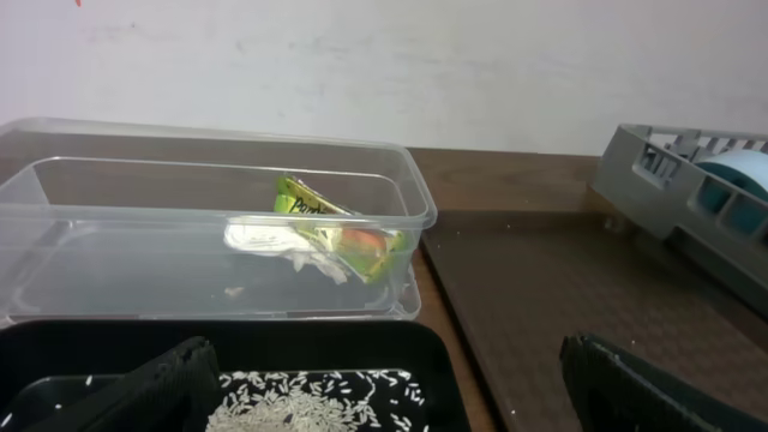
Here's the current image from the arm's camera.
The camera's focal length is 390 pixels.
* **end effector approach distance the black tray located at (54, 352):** 10.1 cm.
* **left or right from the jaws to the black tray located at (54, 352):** Left.
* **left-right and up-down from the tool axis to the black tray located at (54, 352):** Left by 20.0 cm; down by 10.3 cm.
